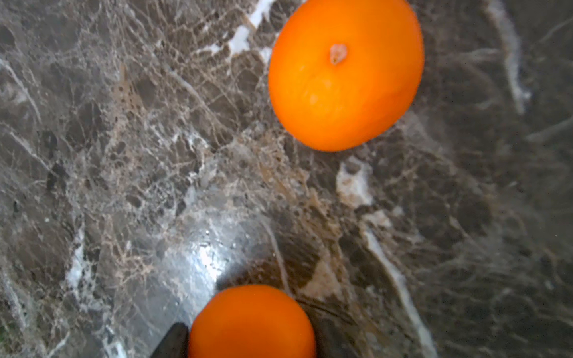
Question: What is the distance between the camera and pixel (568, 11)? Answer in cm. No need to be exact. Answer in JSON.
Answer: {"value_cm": 10}

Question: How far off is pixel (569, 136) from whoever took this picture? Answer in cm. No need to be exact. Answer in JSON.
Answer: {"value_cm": 10}

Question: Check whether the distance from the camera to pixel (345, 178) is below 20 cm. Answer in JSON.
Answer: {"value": true}

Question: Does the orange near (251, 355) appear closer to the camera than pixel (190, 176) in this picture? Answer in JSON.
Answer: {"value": true}

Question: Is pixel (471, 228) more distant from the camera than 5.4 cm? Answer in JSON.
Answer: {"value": true}

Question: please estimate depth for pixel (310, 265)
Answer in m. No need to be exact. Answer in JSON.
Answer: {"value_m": 0.10}

